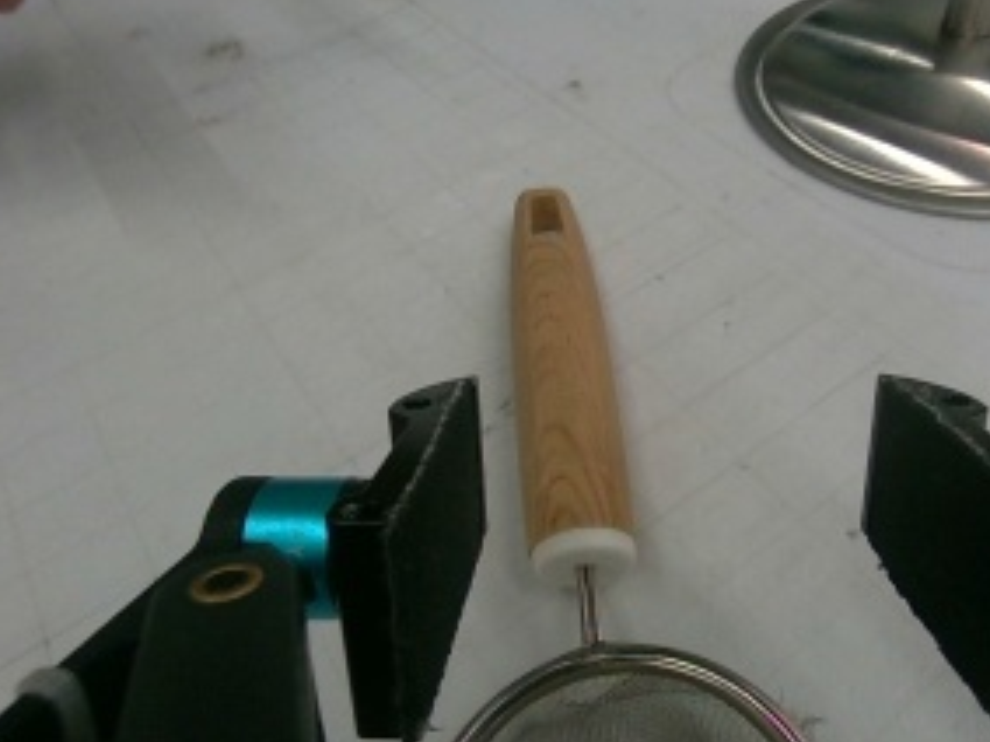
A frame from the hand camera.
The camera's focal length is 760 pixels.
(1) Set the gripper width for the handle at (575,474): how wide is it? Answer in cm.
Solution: 2.1 cm
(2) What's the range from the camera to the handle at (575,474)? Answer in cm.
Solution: 15.1 cm
